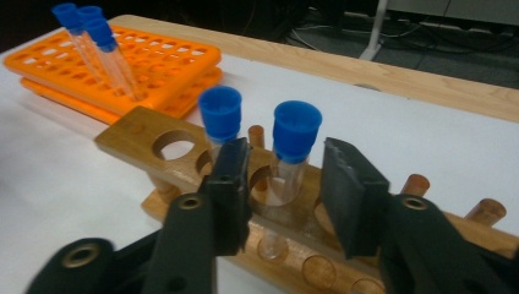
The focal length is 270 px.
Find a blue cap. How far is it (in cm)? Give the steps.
Location: (298, 116)
Opposite edges: (294, 163), (298, 102)
Size in pixels = sqrt((298 - 294)^2 + (163 - 102)^2) = 61 px
Real size: about 2.2 cm
Depth = focal length * real size / size in pixels = 270 * 2.2 / 61 = 9.7 cm
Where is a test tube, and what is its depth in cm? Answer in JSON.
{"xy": [118, 70], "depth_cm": 21.1}
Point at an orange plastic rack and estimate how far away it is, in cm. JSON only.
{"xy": [175, 70], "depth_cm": 27.1}
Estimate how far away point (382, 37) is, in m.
1.66
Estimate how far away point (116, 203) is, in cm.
22.0
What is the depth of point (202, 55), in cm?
28.2
